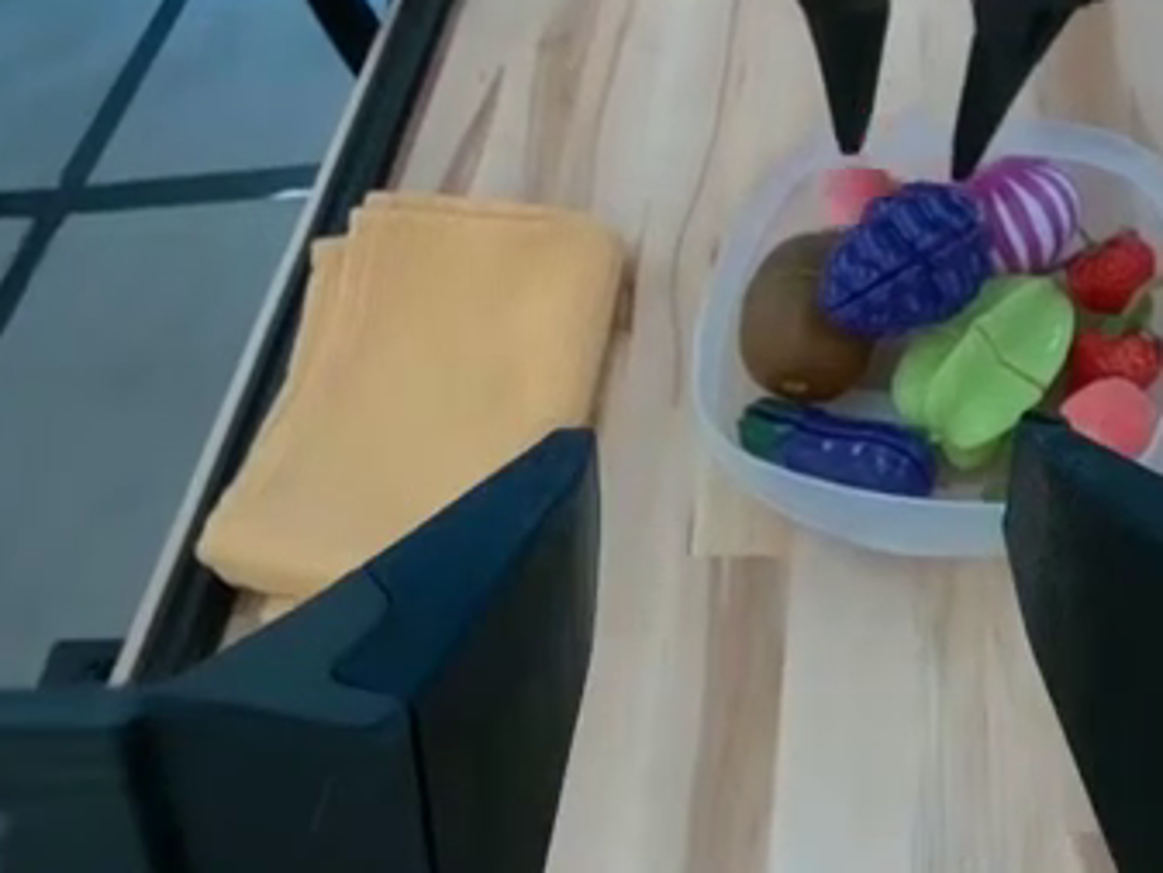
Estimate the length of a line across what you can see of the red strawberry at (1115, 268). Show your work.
True span ≈ 3.1 cm
Opposite edges: (1079, 306), (1142, 242)
Span in the image = √((1142 - 1079)² + (306 - 242)²) = 90 px
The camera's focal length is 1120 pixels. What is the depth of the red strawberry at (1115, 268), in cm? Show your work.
Depth = focal length · true span / span in the image = 1120 · 3.1 / 90 = 38.6 cm
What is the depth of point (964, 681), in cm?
35.8
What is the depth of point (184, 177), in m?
2.028
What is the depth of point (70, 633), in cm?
147.3
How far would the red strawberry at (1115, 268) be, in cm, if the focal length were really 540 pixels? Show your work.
Depth = focal length · true span / span in the image = 540 · 3.1 / 90 = 18.6 cm
